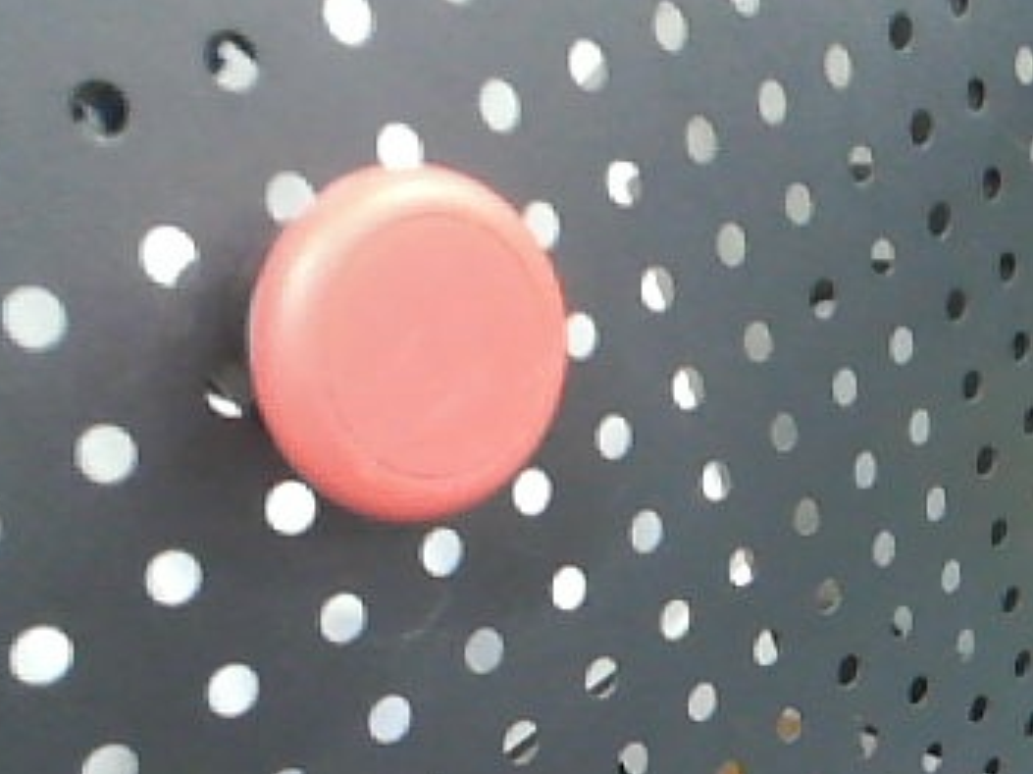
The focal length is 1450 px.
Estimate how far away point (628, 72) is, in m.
0.204
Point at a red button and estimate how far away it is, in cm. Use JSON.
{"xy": [410, 298], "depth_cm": 16.3}
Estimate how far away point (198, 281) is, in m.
0.168
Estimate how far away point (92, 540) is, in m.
0.165
